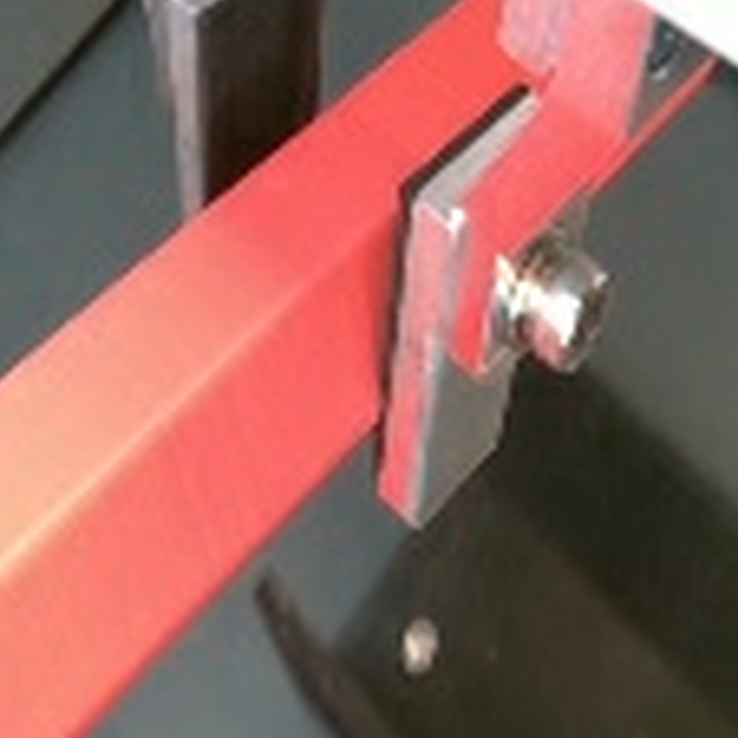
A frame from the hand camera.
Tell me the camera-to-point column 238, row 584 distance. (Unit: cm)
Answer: 32.7 centimetres.
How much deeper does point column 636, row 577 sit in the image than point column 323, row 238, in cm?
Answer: 16.5 centimetres.
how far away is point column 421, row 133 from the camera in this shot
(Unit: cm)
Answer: 14.7 centimetres.
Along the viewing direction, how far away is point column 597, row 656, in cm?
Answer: 29.9 centimetres.
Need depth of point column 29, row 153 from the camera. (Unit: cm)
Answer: 40.1 centimetres.
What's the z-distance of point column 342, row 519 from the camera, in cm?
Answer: 33.2 centimetres.
